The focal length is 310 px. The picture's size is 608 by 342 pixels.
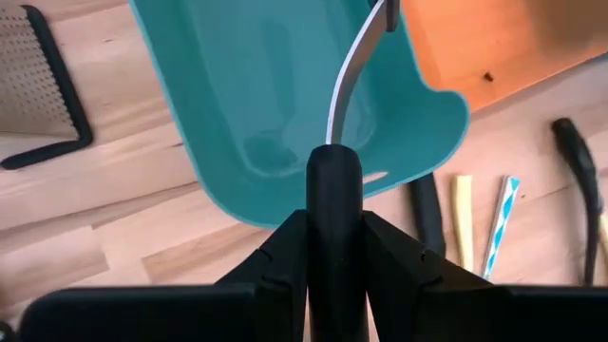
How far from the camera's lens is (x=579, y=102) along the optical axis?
1.185 ft

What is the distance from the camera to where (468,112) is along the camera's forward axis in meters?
0.209

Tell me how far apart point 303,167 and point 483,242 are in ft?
0.749

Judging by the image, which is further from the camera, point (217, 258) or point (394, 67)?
point (217, 258)

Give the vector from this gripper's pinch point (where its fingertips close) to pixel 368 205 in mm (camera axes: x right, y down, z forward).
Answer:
(55, 15, 217)

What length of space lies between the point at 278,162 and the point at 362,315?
0.733 ft

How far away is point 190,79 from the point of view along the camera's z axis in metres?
0.237

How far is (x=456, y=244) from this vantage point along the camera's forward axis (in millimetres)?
346

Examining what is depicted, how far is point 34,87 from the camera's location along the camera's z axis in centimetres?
23.7

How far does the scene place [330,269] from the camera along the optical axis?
0.292 ft

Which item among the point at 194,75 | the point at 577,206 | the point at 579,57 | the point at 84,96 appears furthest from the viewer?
the point at 577,206

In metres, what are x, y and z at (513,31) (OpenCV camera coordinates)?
(0.230, -0.158, 0.338)

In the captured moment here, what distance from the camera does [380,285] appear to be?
0.259 feet

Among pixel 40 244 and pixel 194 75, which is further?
pixel 40 244

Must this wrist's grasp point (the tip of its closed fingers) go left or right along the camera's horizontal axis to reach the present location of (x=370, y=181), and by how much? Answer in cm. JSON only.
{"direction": "right", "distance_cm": 3.6}

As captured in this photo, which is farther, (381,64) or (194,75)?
(381,64)

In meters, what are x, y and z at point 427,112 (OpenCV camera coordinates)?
(0.096, -0.049, 0.243)

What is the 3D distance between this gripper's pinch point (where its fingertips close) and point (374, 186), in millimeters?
111

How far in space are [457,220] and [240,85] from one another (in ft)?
0.886

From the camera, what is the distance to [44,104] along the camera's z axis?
239 mm

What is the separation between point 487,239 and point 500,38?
22.7 centimetres

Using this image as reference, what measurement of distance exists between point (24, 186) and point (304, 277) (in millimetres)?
314

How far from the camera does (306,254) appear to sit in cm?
8.6

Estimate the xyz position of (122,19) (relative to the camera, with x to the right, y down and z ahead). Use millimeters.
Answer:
(-167, -139, 275)

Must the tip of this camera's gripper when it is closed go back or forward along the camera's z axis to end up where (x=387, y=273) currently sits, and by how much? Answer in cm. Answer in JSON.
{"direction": "back", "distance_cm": 3.6}

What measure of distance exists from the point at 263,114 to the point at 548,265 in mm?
383

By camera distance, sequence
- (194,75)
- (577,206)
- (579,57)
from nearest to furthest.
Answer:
(194,75) < (579,57) < (577,206)
